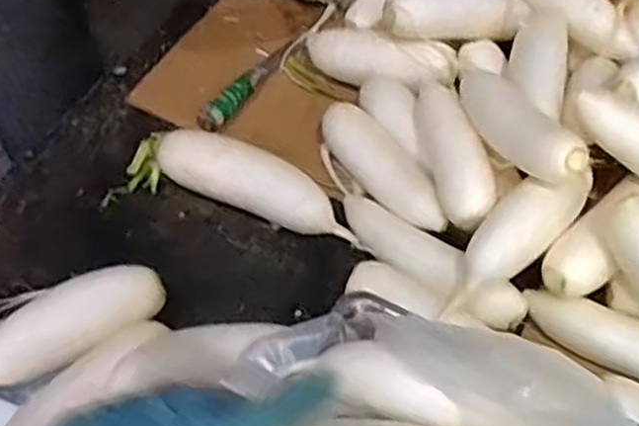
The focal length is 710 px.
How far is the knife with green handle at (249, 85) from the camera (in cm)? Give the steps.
Edges: (201, 128), (293, 42)
Physical span: about 14.7 cm
Span in the image = sqrt((293 - 201)^2 + (128 - 42)^2) = 126 px
Depth = focal length * physical span / span in the image = 710 * 14.7 / 126 = 82.8 cm
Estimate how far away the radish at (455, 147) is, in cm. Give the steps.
Edges: (423, 84), (476, 227)
Physical span: about 14.8 cm
Span in the image = sqrt((476 - 423)^2 + (227 - 84)^2) = 153 px
Depth = focal length * physical span / span in the image = 710 * 14.8 / 153 = 68.7 cm
